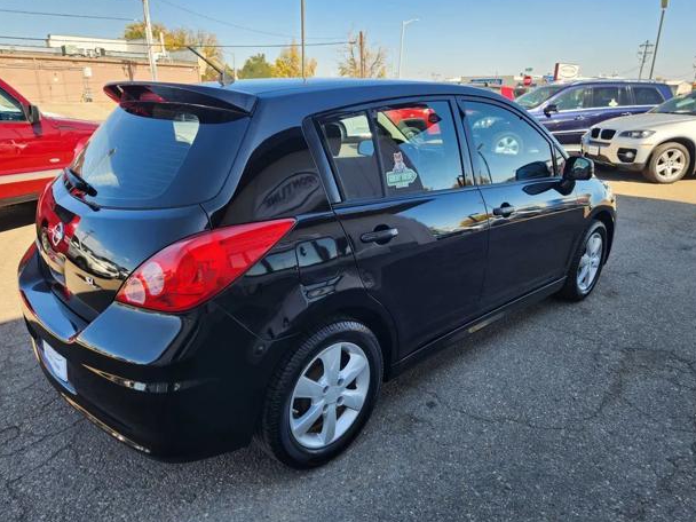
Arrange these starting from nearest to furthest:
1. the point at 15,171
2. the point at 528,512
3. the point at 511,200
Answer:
the point at 528,512 < the point at 511,200 < the point at 15,171

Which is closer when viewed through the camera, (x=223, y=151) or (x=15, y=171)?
(x=223, y=151)

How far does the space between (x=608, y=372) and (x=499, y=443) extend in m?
1.08

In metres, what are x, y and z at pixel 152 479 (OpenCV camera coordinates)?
(-0.86, 0.96, 2.11)

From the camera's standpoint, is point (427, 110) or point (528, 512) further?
point (427, 110)

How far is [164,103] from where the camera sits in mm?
2094

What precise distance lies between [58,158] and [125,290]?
526 cm

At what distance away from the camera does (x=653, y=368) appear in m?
3.03

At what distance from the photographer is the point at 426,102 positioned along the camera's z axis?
257 cm

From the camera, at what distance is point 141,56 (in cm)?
5808

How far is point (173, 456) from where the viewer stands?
1762 millimetres

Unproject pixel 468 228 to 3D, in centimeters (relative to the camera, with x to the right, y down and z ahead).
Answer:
(65, -18, 259)

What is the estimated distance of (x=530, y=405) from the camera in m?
2.66

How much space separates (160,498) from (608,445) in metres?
2.09

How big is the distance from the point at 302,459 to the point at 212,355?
2.39 feet

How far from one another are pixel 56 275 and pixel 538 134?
2.98 metres

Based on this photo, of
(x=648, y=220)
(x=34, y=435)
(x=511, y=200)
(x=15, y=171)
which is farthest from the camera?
(x=648, y=220)

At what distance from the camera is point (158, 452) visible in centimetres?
174

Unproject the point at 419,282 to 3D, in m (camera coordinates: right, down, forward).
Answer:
(0.36, 0.11, 2.39)

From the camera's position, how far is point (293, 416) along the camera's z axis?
206 cm

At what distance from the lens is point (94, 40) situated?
64203 millimetres

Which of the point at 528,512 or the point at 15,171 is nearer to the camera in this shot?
the point at 528,512

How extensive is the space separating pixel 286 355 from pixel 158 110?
1.23 metres
